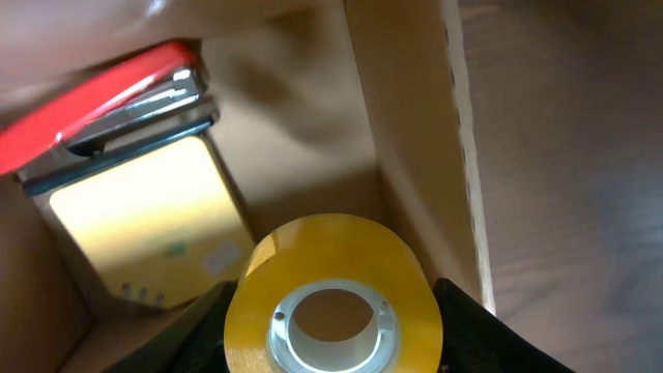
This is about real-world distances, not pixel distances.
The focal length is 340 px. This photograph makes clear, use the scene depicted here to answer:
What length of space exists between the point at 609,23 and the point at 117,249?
0.959 feet

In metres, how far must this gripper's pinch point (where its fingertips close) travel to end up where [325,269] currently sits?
0.028

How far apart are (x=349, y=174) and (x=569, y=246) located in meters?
0.158

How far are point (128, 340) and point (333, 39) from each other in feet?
0.622

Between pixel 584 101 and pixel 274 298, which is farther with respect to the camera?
pixel 584 101

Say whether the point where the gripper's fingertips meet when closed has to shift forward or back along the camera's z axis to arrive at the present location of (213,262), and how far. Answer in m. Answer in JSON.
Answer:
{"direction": "forward", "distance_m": 0.085}

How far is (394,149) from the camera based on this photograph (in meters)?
0.166

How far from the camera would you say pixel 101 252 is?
174 mm

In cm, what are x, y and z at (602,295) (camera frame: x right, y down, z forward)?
(19.4, 7.8, 23.5)

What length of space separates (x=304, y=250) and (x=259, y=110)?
0.116 meters

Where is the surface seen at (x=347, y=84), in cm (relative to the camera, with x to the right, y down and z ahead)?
(1.0, -5.3, 17.6)

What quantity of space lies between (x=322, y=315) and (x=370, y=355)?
0.55 inches

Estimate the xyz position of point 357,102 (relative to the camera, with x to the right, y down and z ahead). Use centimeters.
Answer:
(1.6, -4.4, 17.9)

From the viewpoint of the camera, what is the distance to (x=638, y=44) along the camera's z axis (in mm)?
188

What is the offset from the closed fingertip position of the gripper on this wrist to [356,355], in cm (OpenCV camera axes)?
(0.7, 0.4, -1.8)

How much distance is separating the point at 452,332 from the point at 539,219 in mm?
169

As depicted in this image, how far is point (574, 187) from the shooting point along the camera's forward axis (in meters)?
0.209

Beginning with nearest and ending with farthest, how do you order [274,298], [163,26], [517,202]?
[274,298]
[163,26]
[517,202]

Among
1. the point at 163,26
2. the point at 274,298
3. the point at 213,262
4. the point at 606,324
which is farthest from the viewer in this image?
the point at 606,324

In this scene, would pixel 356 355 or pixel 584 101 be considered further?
pixel 584 101

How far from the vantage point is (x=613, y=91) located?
7.66 inches

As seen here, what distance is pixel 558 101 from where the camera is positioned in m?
0.192

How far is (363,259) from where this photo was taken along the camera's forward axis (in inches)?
2.91

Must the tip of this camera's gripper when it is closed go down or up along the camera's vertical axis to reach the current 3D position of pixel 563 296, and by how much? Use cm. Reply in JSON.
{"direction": "down", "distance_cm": 4.3}

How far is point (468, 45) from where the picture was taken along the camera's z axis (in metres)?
0.178

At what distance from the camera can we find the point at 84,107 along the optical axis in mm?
144

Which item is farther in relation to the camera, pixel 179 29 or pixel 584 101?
pixel 584 101
